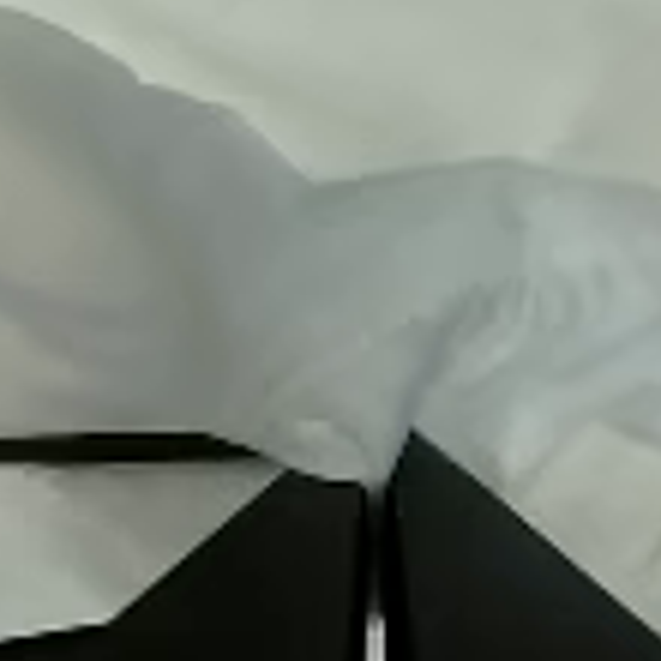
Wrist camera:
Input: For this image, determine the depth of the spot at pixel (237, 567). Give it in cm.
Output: I'd say 12.5 cm.
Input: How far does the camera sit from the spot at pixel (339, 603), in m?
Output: It's roughly 0.121 m from the lens.
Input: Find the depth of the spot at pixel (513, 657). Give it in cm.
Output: That's 11.0 cm.
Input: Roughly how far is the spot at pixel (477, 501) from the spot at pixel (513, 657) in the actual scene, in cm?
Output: About 3.5 cm apart.
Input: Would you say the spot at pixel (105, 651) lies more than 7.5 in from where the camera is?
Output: No.
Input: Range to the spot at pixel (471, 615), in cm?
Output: About 11.8 cm.
